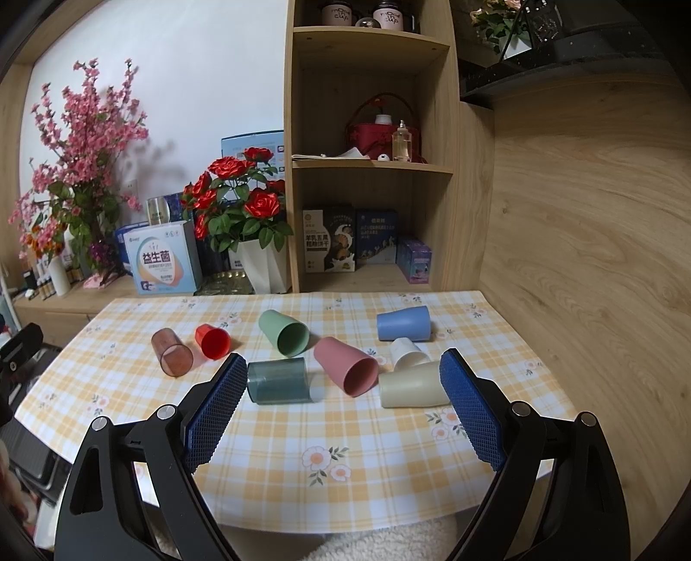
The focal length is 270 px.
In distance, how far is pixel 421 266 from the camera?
825mm

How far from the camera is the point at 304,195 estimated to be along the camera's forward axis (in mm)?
940

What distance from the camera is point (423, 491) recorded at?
0.247 m

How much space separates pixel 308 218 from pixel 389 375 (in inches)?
24.40

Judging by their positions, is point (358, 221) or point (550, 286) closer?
point (550, 286)

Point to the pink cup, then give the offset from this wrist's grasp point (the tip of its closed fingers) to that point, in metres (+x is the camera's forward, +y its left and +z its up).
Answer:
(345, 364), offset (0.259, -0.006, -0.080)

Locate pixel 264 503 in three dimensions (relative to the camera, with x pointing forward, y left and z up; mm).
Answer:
(234, 92, -263)

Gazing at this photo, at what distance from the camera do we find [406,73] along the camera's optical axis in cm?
69.4

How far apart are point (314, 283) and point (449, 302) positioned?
0.420 meters

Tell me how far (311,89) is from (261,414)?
3.234ft

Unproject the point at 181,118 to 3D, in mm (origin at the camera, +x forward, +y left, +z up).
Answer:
(787, 656, 694)

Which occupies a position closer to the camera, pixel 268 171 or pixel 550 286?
pixel 550 286

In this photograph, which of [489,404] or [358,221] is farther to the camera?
[358,221]

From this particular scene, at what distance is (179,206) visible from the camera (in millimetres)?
787

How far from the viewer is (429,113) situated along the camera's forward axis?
68.3 centimetres

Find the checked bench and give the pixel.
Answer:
(345, 452)

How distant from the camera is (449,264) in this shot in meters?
0.717

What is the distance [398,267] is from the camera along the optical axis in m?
0.984

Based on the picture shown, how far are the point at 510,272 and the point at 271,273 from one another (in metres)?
0.640
